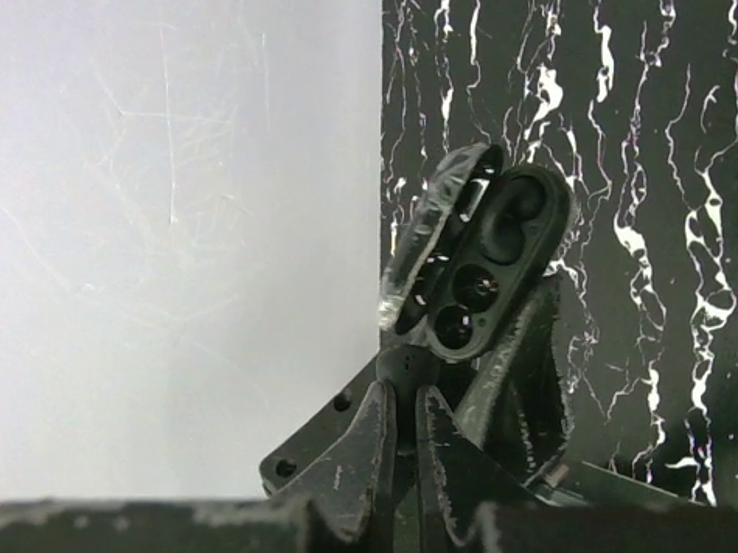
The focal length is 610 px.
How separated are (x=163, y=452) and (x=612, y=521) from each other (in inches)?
25.89

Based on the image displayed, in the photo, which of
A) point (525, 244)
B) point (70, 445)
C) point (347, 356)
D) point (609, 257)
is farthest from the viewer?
point (347, 356)

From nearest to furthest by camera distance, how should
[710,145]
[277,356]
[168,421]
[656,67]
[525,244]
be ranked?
[525,244]
[710,145]
[656,67]
[168,421]
[277,356]

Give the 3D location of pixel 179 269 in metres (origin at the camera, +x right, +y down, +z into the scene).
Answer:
(-0.187, -0.006, 0.622)

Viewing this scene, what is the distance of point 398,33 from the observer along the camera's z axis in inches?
25.53

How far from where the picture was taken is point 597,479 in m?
0.449

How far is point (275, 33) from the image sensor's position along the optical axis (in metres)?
0.656

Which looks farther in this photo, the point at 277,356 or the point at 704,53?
the point at 277,356

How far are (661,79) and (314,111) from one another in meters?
0.383

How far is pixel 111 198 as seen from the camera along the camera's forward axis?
1.914 feet

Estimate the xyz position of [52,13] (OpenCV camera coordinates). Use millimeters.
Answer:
(-267, -222, 549)

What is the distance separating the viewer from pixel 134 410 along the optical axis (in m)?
0.608

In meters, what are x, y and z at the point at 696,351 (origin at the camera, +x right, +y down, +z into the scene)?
(0.215, 0.049, 0.381)

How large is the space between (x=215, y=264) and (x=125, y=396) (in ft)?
0.513

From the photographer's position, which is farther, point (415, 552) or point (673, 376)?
point (673, 376)

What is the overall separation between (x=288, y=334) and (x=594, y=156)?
0.387 m

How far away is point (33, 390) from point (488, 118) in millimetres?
475

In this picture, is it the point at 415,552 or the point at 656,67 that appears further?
the point at 656,67

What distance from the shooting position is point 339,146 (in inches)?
27.65

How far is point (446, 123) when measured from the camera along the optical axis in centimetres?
58.8

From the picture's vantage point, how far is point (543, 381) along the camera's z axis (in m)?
0.223

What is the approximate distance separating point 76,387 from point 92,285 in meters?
0.097

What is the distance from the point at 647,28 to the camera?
1.345ft
